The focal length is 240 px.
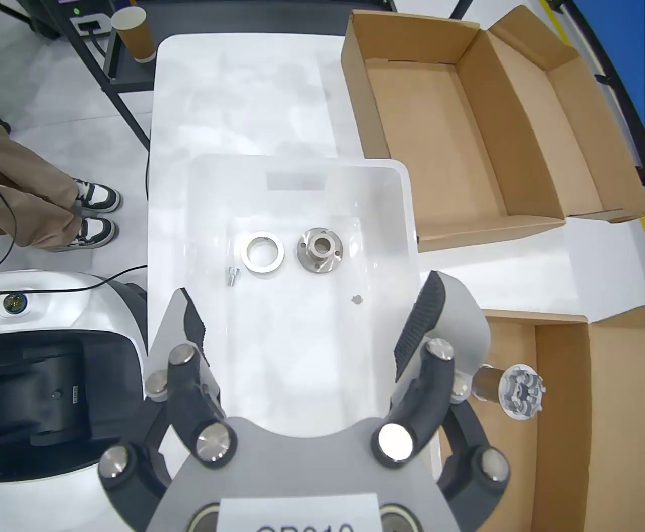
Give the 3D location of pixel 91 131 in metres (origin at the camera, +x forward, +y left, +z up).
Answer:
(0.908, 0.889, 0.518)

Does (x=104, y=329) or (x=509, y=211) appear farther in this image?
(x=104, y=329)

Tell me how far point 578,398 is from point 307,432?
0.314m

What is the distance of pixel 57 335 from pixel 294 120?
598 mm

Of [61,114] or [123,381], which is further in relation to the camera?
[61,114]

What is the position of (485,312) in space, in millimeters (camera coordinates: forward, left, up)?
(251, -174, -52)

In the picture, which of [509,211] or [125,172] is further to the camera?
[125,172]

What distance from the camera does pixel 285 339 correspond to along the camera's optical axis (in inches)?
11.19

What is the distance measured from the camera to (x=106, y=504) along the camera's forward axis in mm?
407

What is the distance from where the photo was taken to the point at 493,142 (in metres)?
0.360

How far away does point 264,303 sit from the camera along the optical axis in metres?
0.288

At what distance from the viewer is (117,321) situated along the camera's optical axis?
1.644 ft

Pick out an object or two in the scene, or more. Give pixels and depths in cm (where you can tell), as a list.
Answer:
- central bore (318,248): 29.5 cm
- flat silver ring (259,254)
- small silver bolt (233,275): 28.7 cm
- clear rectangular plastic bin (302,192)

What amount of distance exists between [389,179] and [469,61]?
1.074 ft

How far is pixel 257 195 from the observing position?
11.46 inches

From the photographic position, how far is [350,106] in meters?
0.357

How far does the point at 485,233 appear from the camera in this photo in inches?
10.75

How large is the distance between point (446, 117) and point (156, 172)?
0.425 meters
